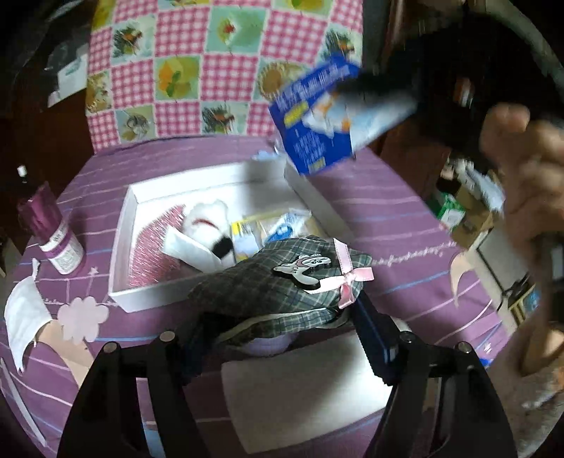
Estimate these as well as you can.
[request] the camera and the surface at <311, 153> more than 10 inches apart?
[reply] no
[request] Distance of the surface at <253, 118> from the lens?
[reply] 0.491 metres
